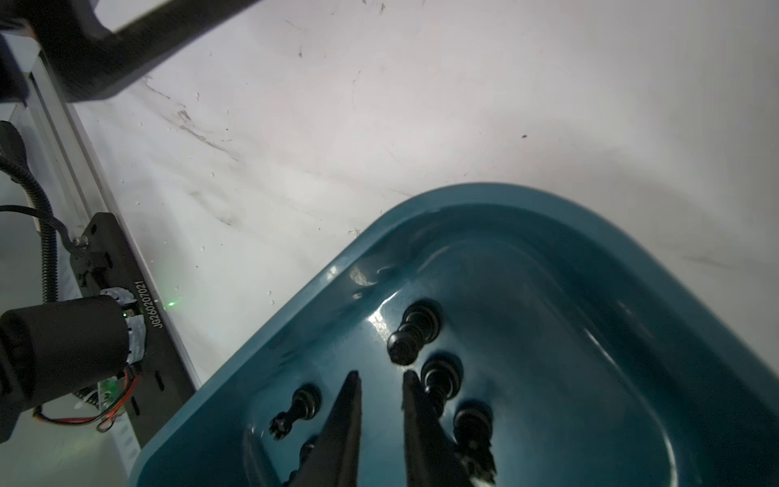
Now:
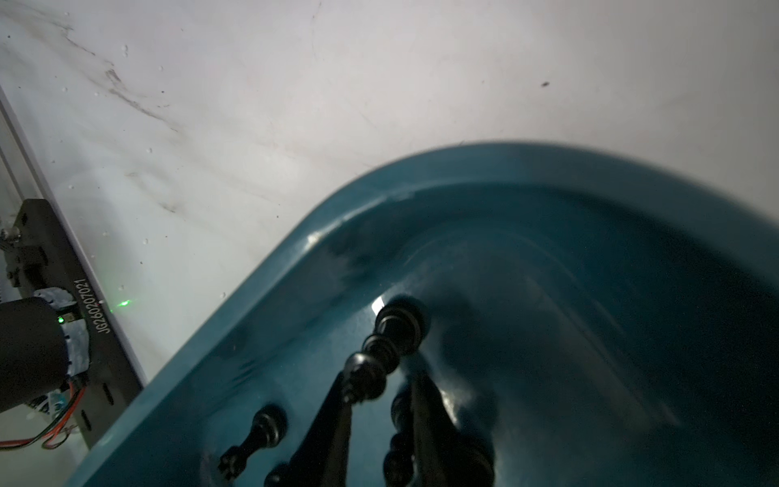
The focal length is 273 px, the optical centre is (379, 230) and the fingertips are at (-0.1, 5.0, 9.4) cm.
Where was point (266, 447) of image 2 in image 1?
[304, 418]
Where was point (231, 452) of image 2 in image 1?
[280, 416]
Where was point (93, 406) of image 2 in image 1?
[143, 393]
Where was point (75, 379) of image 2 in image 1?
[130, 367]
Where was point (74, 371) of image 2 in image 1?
[132, 360]
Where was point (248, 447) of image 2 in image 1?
[292, 414]
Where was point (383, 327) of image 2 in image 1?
[409, 319]
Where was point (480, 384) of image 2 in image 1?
[482, 363]
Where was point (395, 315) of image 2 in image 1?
[418, 311]
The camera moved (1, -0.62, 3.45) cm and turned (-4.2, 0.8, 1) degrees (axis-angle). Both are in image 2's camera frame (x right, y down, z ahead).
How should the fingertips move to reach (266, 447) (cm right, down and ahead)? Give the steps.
Same point in image 1: (304, 418)
Lens distortion: small
Corrected for the turn = (304, 418) rotated by (4.2, -0.8, -1) degrees = (306, 392)
Parallax in y = 392 - 447 = -55 px
Pixels from centre = 392 - 230 = 162 px
Depth = (focal length · move down - pixels from centre · move ahead) / parallax = (273 · (-0.62) - 162 · 3.45) / (-55) = (-169.26 - 558.9) / (-55) = -728.16 / (-55) = 13.2 cm
Right of the camera ≈ -5.5 cm
Down from the camera ≈ 9.8 cm
Offset = (right, down, depth) - fingertips = (-5.5, 9.8, 13.2) - (-0.1, 5.0, 9.4) = (-5.4, 4.8, 3.8) cm
Between the fingers? no
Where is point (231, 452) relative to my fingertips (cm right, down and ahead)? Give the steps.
Same point in image 1: (280, 416)
Lens distortion: small
Corrected for the turn = (280, 416) rotated by (4.2, -0.8, -1) degrees = (283, 390)
Parallax in y = 390 - 452 = -62 px
Pixels from centre = 390 - 230 = 160 px
Depth = (focal length · move down - pixels from centre · move ahead) / parallax = (273 · (-0.62) - 160 · 3.45) / (-62) = (-169.26 - 552) / (-62) = -721.26 / (-62) = 11.6 cm
Right of the camera ≈ -6.3 cm
Down from the camera ≈ 8.8 cm
Offset = (right, down, depth) - fingertips = (-6.3, 8.8, 11.6) - (-0.1, 5.0, 9.4) = (-6.2, 3.8, 2.2) cm
Between the fingers? no
